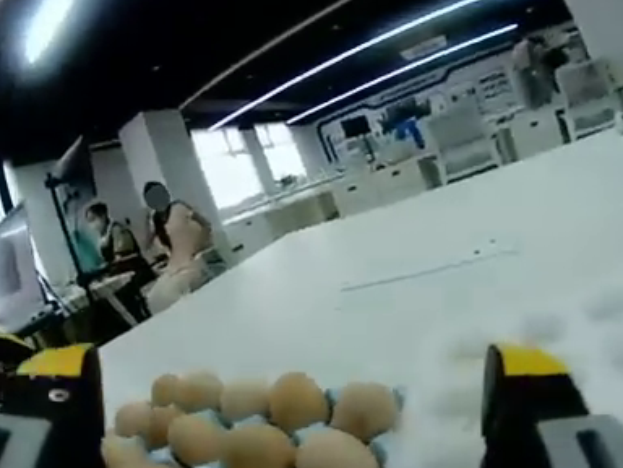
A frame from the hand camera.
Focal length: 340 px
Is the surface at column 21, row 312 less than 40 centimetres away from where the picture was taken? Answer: No
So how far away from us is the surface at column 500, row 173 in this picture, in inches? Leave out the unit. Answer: 32.4
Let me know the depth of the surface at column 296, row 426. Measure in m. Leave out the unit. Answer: 0.194
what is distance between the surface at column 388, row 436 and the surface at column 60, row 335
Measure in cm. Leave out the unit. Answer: 87.6
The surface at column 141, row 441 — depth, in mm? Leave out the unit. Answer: 207
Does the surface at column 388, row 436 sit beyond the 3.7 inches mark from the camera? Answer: Yes
